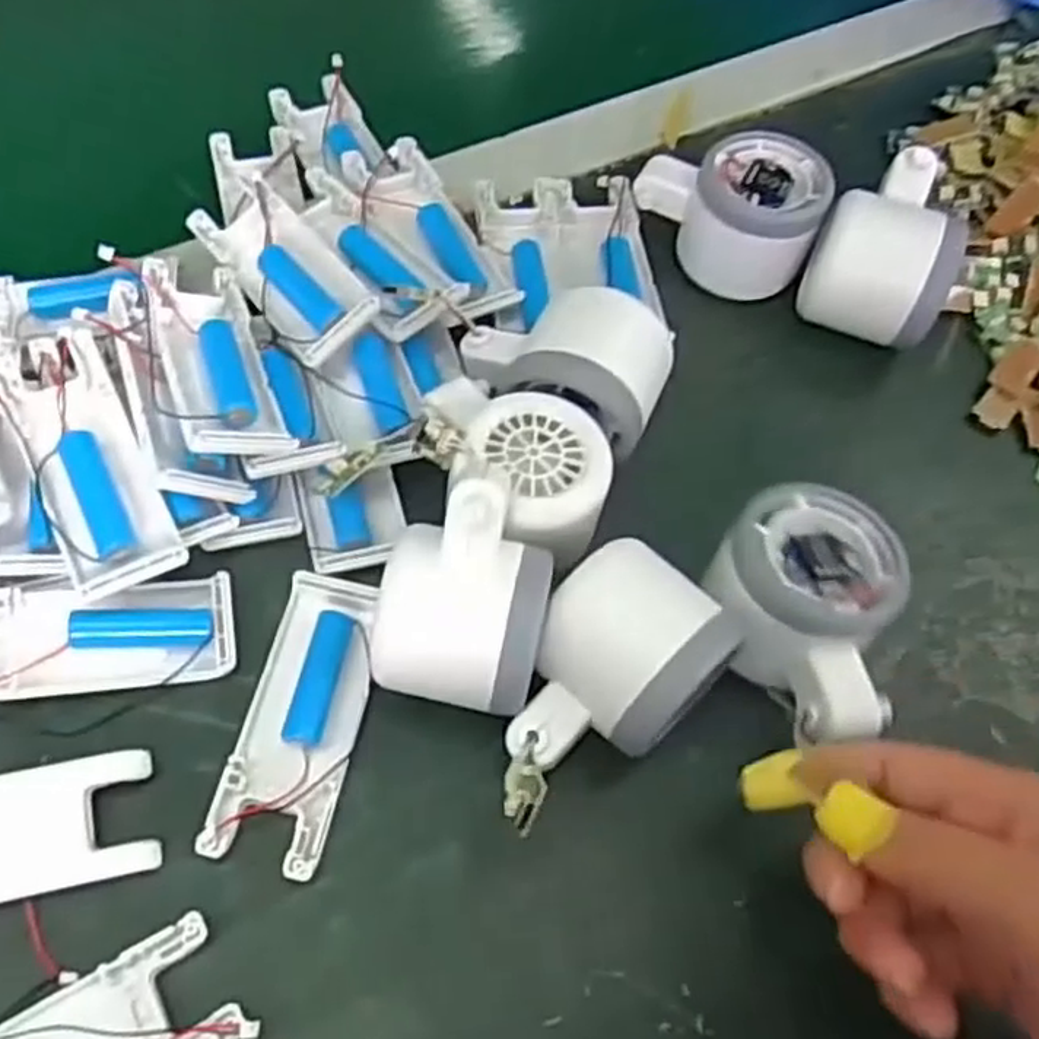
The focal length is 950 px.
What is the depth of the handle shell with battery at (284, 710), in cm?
33.7
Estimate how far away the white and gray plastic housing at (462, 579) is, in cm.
32.4
